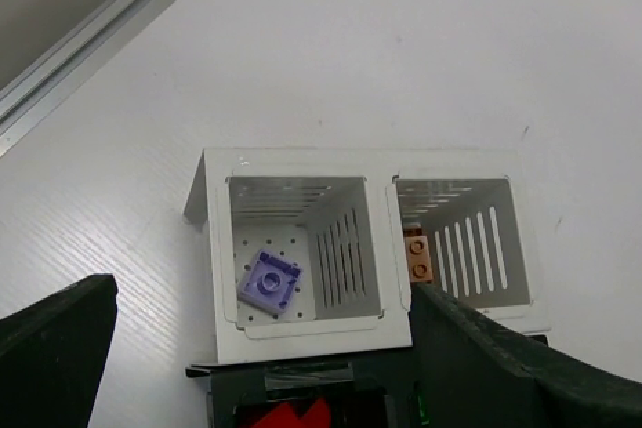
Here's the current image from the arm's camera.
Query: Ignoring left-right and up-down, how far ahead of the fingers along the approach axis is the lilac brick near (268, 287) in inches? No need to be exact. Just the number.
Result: 4
